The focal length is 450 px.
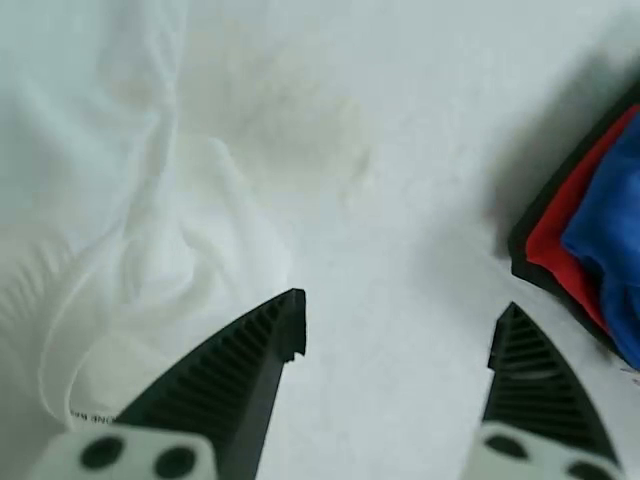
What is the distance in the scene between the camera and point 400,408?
0.710 ft

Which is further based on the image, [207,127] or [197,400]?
[207,127]

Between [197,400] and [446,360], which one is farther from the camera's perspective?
[446,360]

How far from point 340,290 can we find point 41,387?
136 millimetres

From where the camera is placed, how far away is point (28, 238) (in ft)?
0.634

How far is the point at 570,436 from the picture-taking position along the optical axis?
0.255ft

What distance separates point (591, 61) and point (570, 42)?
1.5 centimetres

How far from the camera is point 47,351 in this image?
195mm

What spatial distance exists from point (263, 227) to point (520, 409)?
0.476 ft

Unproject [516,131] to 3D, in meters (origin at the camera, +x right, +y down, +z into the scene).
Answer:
(0.091, -0.054, 0.223)

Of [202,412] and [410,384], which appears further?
[410,384]

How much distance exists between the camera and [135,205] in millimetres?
200

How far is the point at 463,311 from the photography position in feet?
0.724

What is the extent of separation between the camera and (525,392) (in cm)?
8.8

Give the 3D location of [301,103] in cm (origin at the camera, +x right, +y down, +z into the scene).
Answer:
(-1.3, -6.3, 20.8)

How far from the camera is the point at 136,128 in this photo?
0.199 metres

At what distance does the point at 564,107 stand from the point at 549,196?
0.049 metres
